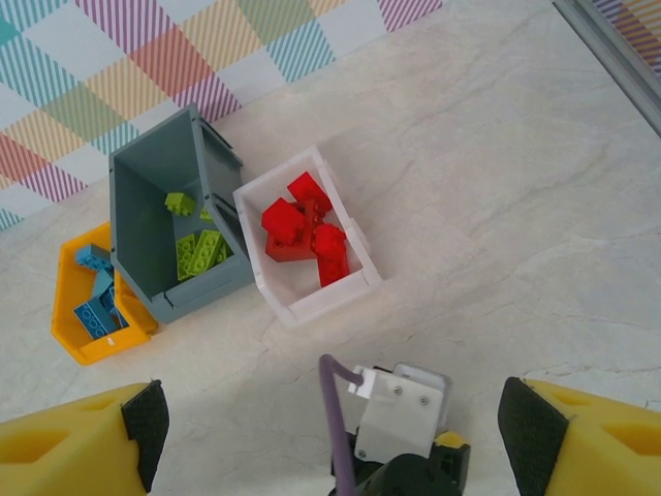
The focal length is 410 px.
The left-right offset of the white container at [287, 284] with respect to the end effector is five centimetres left.
In the pointing direction, the distance still to close between the jaws and the white container is thirty-six centimetres.
